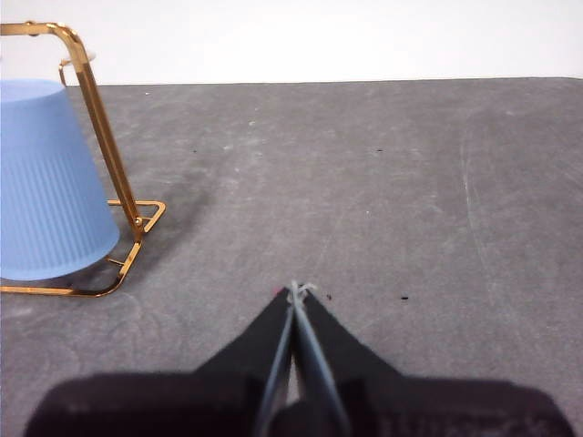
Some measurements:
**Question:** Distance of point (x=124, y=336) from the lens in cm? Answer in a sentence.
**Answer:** The depth at point (x=124, y=336) is 26.8 centimeters.

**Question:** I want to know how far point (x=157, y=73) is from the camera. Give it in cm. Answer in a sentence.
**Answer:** Along the camera's viewing axis, point (x=157, y=73) is 73.5 centimeters out.

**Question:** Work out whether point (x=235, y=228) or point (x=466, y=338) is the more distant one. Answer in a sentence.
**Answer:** For point (x=235, y=228) versus point (x=466, y=338), the deeper object is point (x=235, y=228).

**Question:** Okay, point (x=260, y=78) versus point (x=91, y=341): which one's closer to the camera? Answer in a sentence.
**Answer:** Of point (x=260, y=78) and point (x=91, y=341), the lower depth value goes to point (x=91, y=341).

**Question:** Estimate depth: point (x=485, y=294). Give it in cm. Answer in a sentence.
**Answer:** Point (x=485, y=294) has a depth from the camera of 28.6 centimeters.

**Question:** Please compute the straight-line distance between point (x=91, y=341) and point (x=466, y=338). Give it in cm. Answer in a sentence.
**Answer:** From point (x=91, y=341) to point (x=466, y=338) it is 23.8 centimeters.

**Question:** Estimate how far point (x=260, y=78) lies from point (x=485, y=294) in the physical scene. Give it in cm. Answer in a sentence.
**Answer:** A straight line from point (x=485, y=294) to point (x=260, y=78) would be 56.9 centimeters long.

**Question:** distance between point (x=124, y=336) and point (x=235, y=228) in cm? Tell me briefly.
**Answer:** Straight-line distance, point (x=124, y=336) to point (x=235, y=228): 13.0 centimeters.

